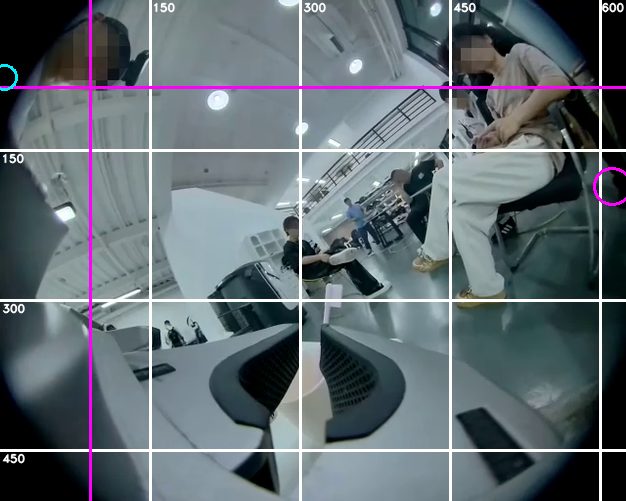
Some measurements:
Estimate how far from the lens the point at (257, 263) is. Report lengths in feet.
5.8 feet

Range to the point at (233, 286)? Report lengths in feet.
5.0 feet

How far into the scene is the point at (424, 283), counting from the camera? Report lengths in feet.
3.4 feet

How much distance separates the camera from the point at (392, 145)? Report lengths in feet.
13.6 feet

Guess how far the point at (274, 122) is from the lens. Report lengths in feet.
13.9 feet

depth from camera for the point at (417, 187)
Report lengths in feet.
5.1 feet

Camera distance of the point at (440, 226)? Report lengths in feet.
1.8 feet

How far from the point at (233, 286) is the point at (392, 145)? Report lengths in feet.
19.8 feet

